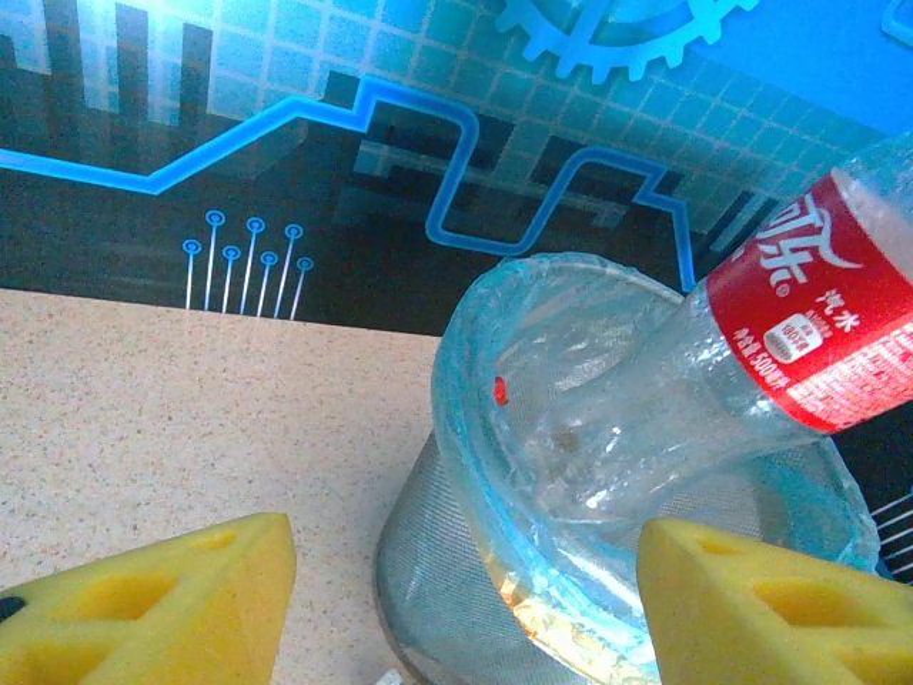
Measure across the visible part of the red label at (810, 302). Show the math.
True span ≈ 6.0 cm
Opposite edges: (758, 232), (888, 407)
Apparent span = sqrt((888 - 758)^2 + (407 - 232)^2) = 218 px
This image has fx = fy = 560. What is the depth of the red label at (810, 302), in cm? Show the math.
Distance from the camera = focal length * true span / apparent span = 560 * 6.0 / 218 = 15.4 cm
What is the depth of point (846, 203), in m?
0.143
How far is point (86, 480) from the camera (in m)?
0.447
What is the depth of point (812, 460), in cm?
36.7
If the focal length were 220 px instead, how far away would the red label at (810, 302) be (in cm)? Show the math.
Distance from the camera = focal length * true span / apparent span = 220 * 6.0 / 218 = 6.1 cm
